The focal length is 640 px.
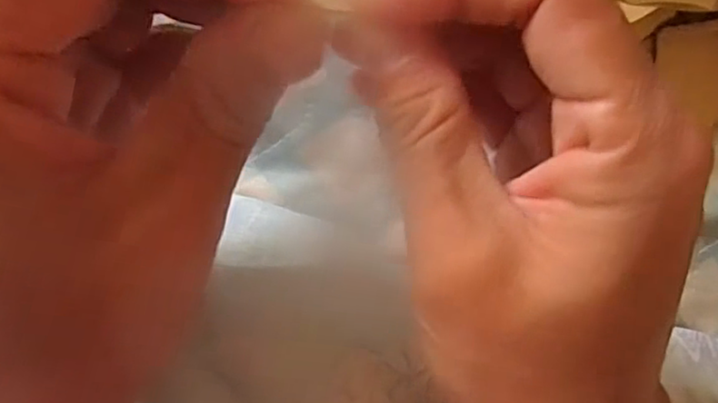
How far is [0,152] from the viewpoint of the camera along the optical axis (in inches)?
4.66

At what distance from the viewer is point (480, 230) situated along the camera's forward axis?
0.405 ft

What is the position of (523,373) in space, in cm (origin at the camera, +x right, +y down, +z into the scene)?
(3.3, 3.4, 12.3)

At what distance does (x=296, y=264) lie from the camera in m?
0.20

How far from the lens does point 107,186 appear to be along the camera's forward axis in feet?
0.42

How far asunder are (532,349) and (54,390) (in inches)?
3.50

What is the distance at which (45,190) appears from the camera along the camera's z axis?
12.4cm

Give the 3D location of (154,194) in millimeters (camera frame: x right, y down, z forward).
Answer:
(-38, -2, 131)

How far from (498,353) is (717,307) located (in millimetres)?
149

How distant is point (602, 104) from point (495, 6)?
0.03 meters

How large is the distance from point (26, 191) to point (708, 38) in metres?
0.20

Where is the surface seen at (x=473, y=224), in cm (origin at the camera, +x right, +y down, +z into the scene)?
(2.3, 0.5, 12.4)

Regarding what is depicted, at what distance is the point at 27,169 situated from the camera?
0.12 metres

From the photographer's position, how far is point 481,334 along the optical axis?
12.4 centimetres

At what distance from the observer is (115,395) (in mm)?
140

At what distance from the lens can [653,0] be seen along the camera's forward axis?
18.3 cm
